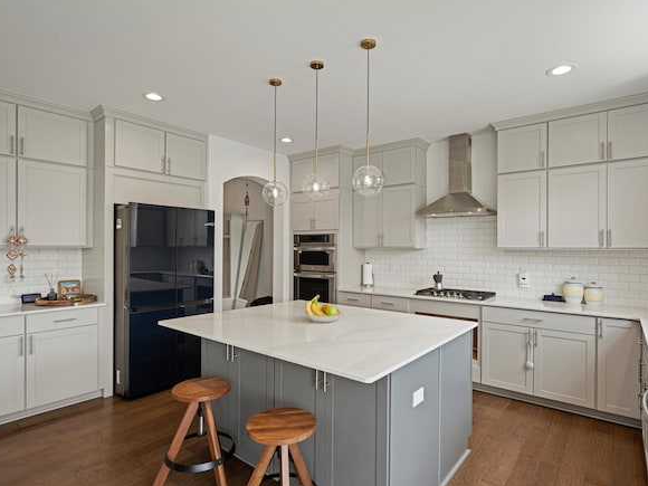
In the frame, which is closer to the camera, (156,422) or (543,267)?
(156,422)

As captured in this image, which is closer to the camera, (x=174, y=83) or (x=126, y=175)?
(x=174, y=83)

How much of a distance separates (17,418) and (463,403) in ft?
11.6

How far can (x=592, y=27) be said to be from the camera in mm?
2156

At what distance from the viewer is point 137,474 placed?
7.72 feet

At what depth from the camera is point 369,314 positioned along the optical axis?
290 cm

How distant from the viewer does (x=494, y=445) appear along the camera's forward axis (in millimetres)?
2685

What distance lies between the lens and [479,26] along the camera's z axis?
85.3 inches

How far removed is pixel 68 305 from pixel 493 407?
12.9 feet

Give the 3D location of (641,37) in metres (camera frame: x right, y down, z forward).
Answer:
(1.92, -1.24, 2.25)

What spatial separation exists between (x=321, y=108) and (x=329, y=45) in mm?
1112

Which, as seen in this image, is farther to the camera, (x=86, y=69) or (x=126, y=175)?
(x=126, y=175)

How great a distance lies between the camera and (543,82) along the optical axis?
287cm

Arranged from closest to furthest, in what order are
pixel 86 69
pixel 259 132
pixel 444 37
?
pixel 444 37 → pixel 86 69 → pixel 259 132

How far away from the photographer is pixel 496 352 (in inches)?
140

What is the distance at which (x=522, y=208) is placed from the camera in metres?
3.72

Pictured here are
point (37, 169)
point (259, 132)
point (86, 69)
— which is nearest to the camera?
point (86, 69)

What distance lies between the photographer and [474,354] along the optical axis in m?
3.72

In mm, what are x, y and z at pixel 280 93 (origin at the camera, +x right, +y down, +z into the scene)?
(-357, -1249, 3158)

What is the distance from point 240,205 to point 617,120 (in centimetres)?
509

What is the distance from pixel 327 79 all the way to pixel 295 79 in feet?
0.82

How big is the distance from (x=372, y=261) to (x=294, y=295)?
46.6 inches

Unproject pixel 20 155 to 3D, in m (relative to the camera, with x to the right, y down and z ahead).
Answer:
(-2.60, -0.75, 3.27)
